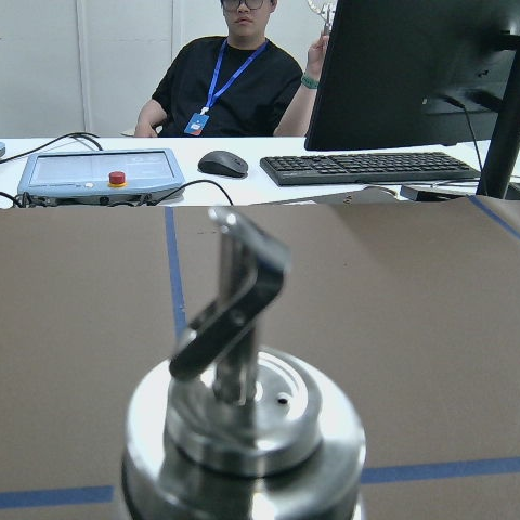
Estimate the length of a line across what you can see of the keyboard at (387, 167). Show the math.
Physical size ~ 43.0 cm
Endpoints: (265, 170), (469, 166)
Size in the image = sqrt((469 - 265)**2 + (170 - 166)**2) = 204 px
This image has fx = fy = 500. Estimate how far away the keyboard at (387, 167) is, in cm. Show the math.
Distance from the camera = focal length * physical size / size in the image = 500 * 43.0 / 204 = 105.4 cm
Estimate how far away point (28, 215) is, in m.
0.593
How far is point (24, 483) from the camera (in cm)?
27.9
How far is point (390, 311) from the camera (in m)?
0.439
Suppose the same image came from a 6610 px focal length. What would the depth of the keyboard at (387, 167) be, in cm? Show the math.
Distance from the camera = focal length * physical size / size in the image = 6610 * 43.0 / 204 = 1393.3 cm
